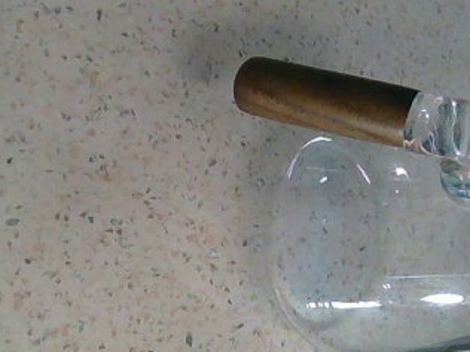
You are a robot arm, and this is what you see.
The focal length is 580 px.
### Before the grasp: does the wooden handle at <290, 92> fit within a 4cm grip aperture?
Yes.

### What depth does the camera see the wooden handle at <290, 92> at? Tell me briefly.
The distance from the camera to the wooden handle at <290, 92> is 20.1cm.

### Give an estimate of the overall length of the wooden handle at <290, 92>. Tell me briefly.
Taking its longest dimension, the wooden handle at <290, 92> measures about 6.0cm.

